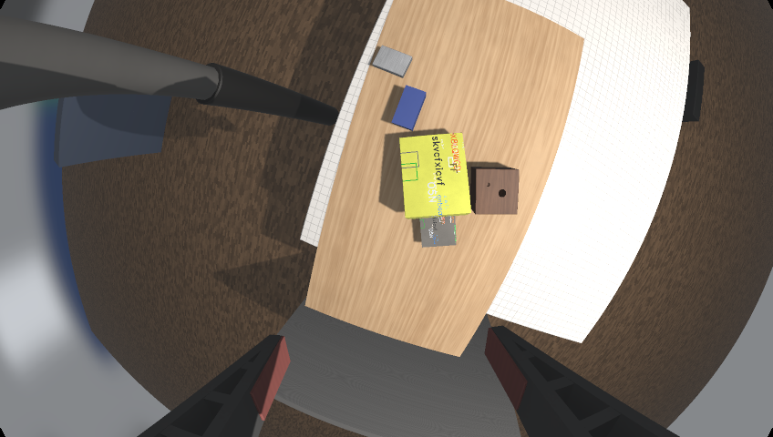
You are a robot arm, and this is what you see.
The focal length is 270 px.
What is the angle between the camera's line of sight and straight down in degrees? 17
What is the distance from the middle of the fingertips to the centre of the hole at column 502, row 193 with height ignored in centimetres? 12.6
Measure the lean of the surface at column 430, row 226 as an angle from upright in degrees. 90
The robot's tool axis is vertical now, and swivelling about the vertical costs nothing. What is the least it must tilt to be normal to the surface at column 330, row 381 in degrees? 90
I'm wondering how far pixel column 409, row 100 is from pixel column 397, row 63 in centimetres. 7.1
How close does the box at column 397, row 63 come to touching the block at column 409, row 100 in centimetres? 2.1
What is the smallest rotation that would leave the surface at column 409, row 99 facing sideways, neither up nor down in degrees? 90
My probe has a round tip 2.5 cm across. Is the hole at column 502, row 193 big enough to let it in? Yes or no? No
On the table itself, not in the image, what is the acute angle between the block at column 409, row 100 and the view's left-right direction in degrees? 70
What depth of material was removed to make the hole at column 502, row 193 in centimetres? 1.8
